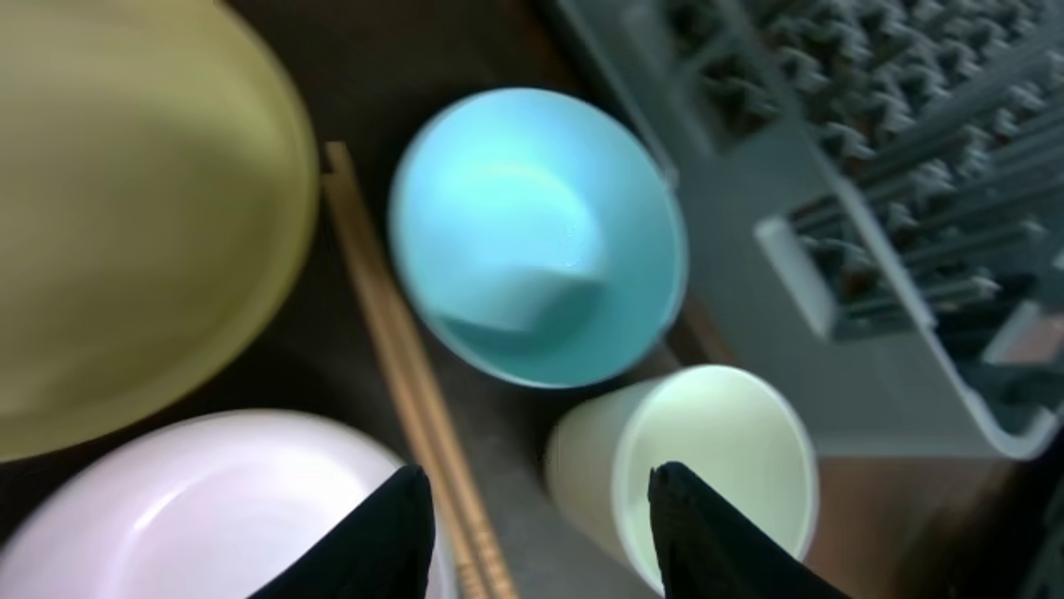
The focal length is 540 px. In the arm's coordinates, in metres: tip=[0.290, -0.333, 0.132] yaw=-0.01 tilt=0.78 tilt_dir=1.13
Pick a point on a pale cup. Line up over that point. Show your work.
Pale cup: pixel (715, 450)
Going straight down, the gripper lands at: (404, 456)
Error right in the image ≈ 0.104 m
Error up in the image ≈ 0.004 m
Image right, in the arm's axes = (cos(yaw), sin(yaw)) = (cos(-0.01), sin(-0.01)) = (1.000, -0.010)
Image up, in the arm's axes = (-sin(yaw), cos(yaw)) = (0.010, 1.000)
Move = error right · image right + error up · image up = 0.104 · (1.000, -0.010) + 0.004 · (0.010, 1.000) = (0.104, 0.003) m
New position = tip + move = (0.290, -0.333) + (0.104, 0.003) = (0.394, -0.330) m
Length of the move = √(0.104² + 0.003²) = 0.104 m
Lined up already (within 0.02 m)? 0.104 ≥ 0.02, so no
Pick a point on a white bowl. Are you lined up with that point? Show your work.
White bowl: pixel (198, 516)
Going straight down, the gripper lands at: (404, 456)
Error right in the image ≈ -0.069 m
Error up in the image ≈ -0.019 m
Image right, in the arm's axes = (cos(yaw), sin(yaw)) = (cos(-0.01), sin(-0.01)) = (1.000, -0.010)
Image up, in the arm's axes = (-sin(yaw), cos(yaw)) = (0.010, 1.000)
Move = error right · image right + error up · image up = -0.069 · (1.000, -0.010) + (-0.019) · (0.010, 1.000) = (-0.069, -0.018) m
New position = tip + move = (0.290, -0.333) + (-0.069, -0.018) = (0.221, -0.351) m
Length of the move = √((-0.069)² + (-0.018)²) = 0.071 m
Lined up (within 0.02 m)? 0.071 ≥ 0.02, so no
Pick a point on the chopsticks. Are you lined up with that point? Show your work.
Chopsticks: pixel (391, 316)
Going straight down, the gripper lands at: (404, 456)
Error right in the image ≈ -0.010 m
Error up in the image ≈ 0.056 m
Image right, in the arm's axes = (cos(yaw), sin(yaw)) = (cos(-0.01), sin(-0.01)) = (1.000, -0.010)
Image up, in the arm's axes = (-sin(yaw), cos(yaw)) = (0.010, 1.000)
Move = error right · image right + error up · image up = -0.010 · (1.000, -0.010) + 0.056 · (0.010, 1.000) = (-0.009, 0.056) m
New position = tip + move = (0.290, -0.333) + (-0.009, 0.056) = (0.281, -0.277) m
Length of the move = √((-0.009)² + 0.056²) = 0.057 m
Lined up (within 0.02 m)? 0.057 ≥ 0.02, so no
